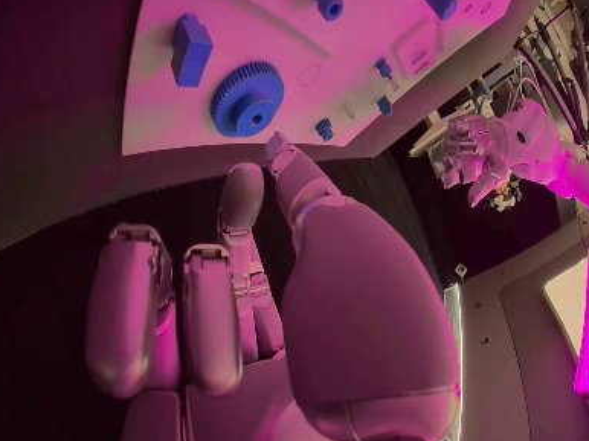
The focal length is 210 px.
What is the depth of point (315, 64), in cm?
15.6
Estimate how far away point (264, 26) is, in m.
0.10
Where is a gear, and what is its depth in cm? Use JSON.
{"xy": [247, 99], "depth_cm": 13.4}
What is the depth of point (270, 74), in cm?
13.0
